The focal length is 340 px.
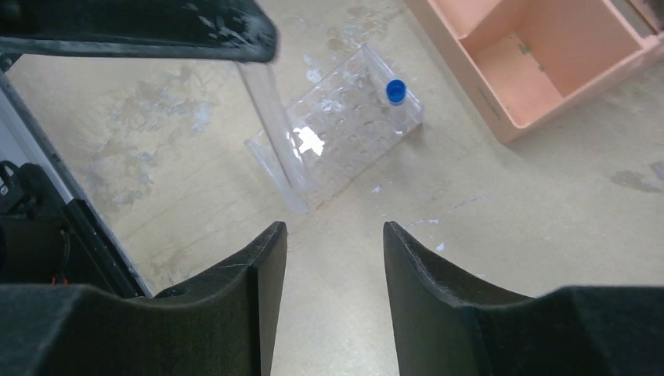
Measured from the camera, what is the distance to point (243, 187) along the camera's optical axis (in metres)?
0.322

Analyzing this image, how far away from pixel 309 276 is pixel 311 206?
0.061 meters

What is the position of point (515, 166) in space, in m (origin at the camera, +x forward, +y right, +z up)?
(0.276, 0.144, 0.022)

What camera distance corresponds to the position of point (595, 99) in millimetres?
270

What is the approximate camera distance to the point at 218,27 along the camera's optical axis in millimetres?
111

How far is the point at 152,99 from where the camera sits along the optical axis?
0.355 m

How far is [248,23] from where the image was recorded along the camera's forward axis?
116mm

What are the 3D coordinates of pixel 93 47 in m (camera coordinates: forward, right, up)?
(0.093, -0.068, 0.040)

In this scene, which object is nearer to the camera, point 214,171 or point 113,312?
point 113,312

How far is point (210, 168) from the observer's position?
1.087ft

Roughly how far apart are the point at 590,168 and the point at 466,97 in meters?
0.111

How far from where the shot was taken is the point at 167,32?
0.104 metres

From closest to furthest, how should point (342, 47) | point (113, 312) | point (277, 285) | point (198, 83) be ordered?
point (113, 312), point (277, 285), point (342, 47), point (198, 83)

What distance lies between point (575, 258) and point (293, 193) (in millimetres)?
235

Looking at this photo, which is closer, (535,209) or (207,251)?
(535,209)

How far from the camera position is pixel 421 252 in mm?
105

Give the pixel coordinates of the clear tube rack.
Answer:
(337,133)

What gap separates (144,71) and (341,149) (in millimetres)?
236
